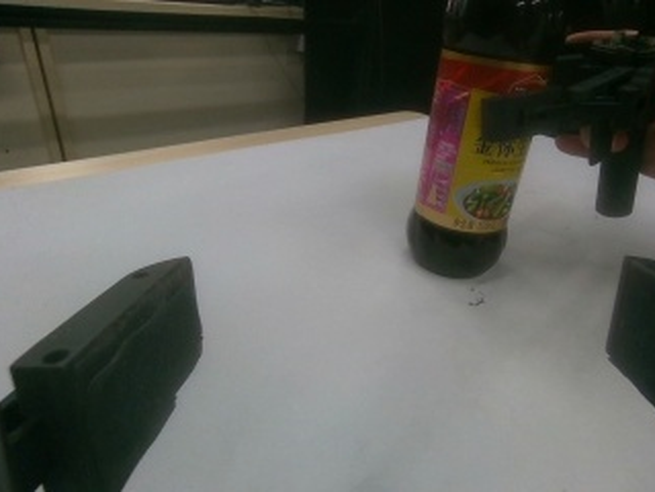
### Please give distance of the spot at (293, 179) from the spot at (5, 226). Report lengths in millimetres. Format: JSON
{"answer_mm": 215}

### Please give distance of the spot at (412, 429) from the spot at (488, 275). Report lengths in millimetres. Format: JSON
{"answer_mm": 140}

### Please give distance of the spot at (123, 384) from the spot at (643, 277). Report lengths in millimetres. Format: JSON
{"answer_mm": 93}

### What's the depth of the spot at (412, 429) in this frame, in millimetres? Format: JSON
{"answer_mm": 182}

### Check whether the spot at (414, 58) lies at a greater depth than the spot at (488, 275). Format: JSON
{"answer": true}

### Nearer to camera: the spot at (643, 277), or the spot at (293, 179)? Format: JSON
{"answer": "spot at (643, 277)"}

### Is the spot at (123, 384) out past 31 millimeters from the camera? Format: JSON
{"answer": true}

